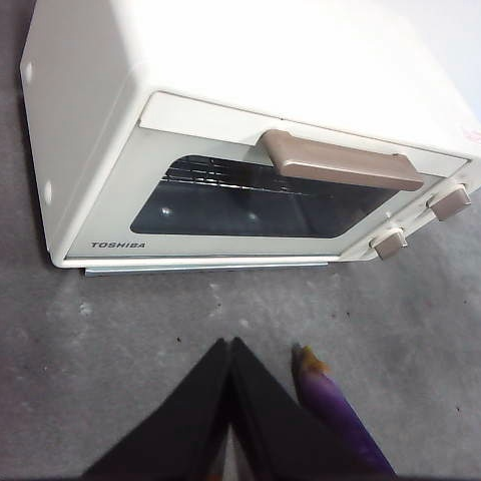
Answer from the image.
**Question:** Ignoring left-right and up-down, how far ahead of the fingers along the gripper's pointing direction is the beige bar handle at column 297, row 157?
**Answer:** That'd be 5.9 inches.

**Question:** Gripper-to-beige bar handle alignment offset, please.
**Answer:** Jog 1.4 inches to the right and 1.0 inches up.

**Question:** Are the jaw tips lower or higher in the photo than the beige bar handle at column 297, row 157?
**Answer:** The jaw tips are lower in the photo.

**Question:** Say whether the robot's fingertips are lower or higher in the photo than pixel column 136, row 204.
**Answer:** The robot's fingertips are lower in the photo.

